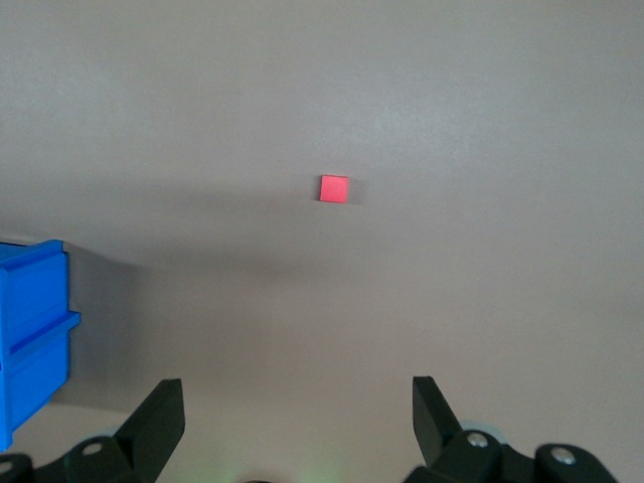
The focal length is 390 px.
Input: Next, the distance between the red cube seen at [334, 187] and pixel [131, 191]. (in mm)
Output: Close to 306 mm.
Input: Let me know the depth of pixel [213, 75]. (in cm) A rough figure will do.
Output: 54 cm or so.
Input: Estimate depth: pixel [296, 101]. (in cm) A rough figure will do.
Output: Pixel [296, 101] sits about 55 cm away.
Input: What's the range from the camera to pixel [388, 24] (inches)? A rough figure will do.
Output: Roughly 20 in.
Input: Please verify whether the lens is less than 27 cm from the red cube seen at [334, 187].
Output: no
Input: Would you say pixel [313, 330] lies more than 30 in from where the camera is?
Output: no
